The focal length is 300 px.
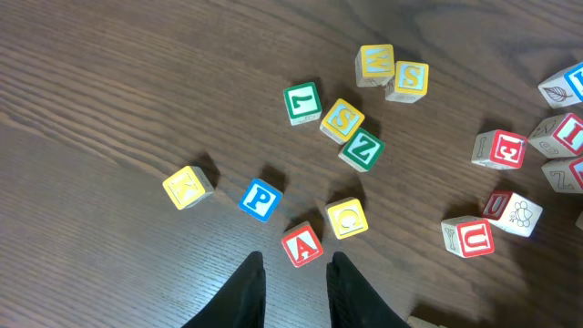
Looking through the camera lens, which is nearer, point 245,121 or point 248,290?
point 248,290

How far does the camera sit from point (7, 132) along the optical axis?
1.005ft

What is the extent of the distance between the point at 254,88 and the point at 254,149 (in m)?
0.063

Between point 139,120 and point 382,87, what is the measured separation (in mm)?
253

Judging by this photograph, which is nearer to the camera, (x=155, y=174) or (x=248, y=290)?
(x=248, y=290)

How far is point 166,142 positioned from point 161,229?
0.088 metres

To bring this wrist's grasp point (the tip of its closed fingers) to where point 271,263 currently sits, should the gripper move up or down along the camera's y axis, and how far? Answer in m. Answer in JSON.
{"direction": "down", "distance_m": 0.065}

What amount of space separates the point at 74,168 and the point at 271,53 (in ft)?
0.774

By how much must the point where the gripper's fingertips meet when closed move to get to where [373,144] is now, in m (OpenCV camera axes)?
(0.074, -0.052, 0.175)

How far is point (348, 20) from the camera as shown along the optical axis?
1.014 feet

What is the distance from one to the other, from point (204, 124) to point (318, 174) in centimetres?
12.7

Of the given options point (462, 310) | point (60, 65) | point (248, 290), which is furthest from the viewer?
point (60, 65)

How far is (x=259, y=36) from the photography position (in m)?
0.309

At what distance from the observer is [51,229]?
29.9 centimetres

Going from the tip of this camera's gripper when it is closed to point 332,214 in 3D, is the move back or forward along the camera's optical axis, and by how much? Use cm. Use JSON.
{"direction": "forward", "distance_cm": 17.2}

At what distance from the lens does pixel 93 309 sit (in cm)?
29.4

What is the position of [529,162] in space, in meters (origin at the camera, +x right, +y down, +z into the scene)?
(0.239, -0.002, 0.297)

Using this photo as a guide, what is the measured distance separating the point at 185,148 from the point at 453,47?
0.973 feet

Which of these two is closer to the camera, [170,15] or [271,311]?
[271,311]

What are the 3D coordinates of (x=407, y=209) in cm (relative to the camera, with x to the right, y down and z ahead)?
(11.4, 4.5, 29.6)

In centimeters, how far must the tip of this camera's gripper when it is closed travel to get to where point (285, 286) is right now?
21.6

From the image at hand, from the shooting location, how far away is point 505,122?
0.300m

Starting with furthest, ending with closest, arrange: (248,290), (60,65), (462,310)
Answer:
(60,65) > (462,310) > (248,290)

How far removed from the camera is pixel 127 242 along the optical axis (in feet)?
0.977

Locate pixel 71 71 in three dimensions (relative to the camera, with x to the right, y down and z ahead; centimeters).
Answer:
(-23.5, -9.8, 31.0)

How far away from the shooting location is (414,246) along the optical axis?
0.294 metres

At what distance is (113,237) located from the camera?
0.298 m
